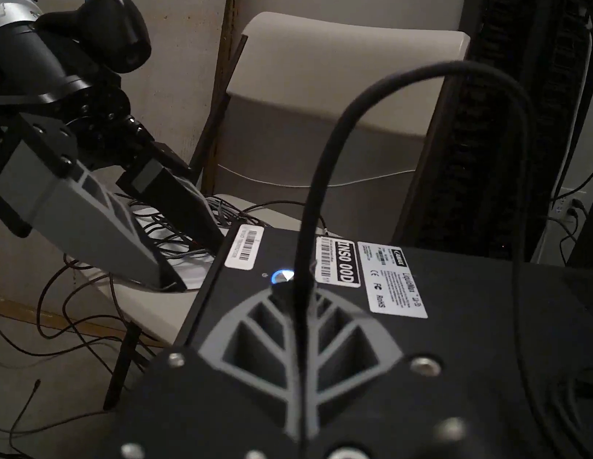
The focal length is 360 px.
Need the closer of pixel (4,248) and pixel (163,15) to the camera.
pixel (163,15)
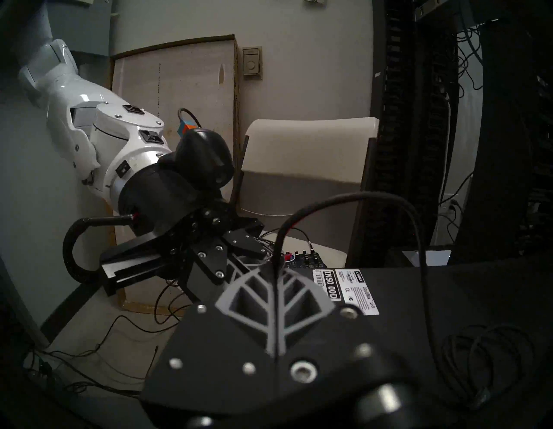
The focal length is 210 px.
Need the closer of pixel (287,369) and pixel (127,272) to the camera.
pixel (287,369)
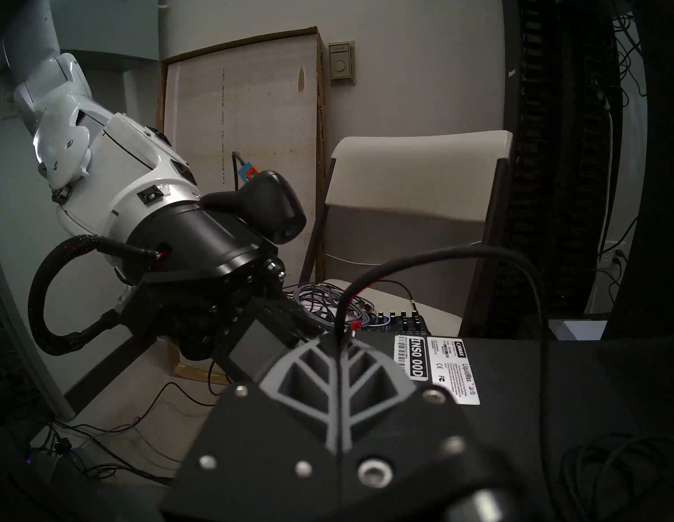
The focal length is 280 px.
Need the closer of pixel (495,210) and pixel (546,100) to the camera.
pixel (495,210)
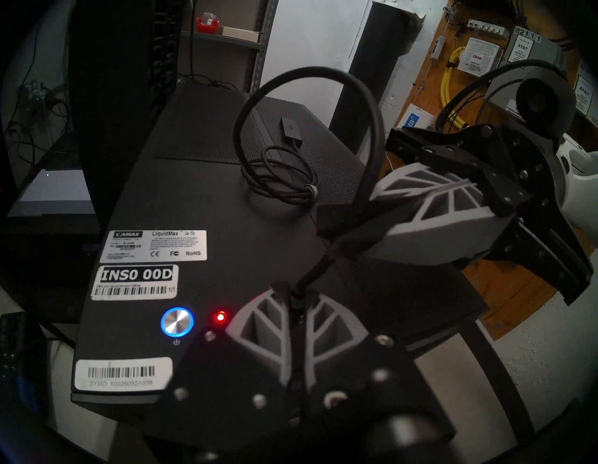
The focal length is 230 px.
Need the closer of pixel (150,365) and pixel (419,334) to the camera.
pixel (150,365)
